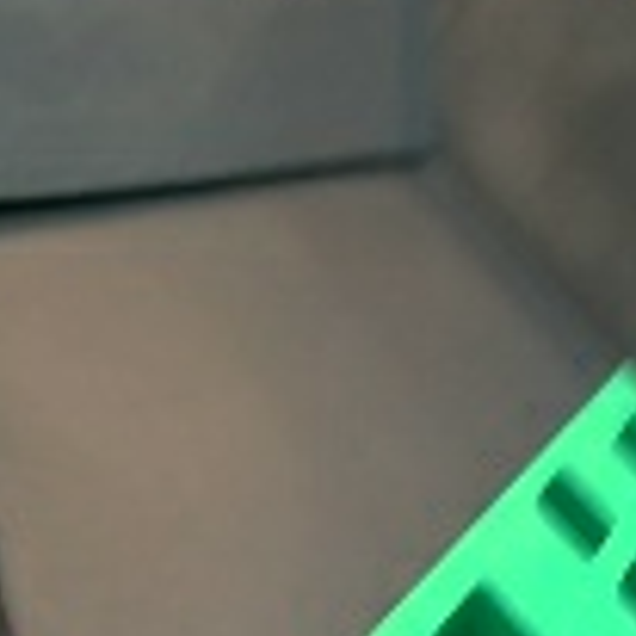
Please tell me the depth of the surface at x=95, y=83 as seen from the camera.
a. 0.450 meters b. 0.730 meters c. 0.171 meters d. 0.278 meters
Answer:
a.
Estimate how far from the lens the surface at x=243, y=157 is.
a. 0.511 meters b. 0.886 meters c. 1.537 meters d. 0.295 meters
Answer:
a.
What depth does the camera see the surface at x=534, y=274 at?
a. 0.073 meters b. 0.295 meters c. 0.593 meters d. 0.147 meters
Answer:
c.
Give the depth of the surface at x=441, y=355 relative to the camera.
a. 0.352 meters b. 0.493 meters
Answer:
b.
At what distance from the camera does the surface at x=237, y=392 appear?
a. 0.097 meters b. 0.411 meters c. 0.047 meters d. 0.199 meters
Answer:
b.
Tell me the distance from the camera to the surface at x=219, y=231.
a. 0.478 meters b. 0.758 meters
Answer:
a.
